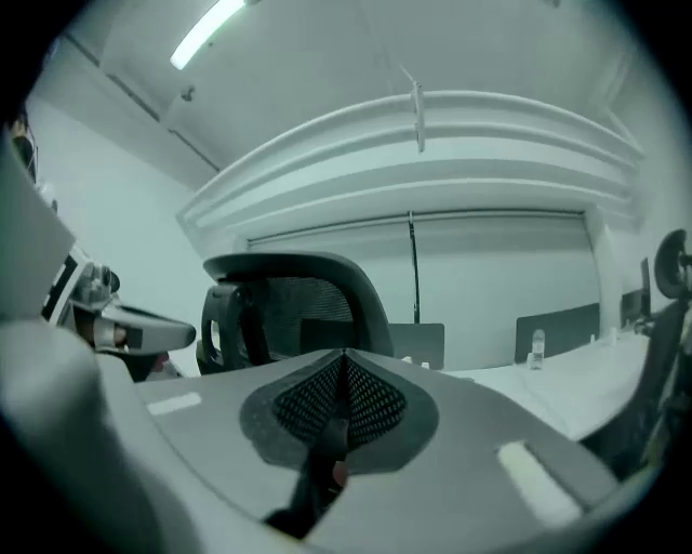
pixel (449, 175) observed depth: 92.5cm
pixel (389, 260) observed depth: 117.0cm
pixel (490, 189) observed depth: 84.1cm
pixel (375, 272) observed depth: 118.6cm
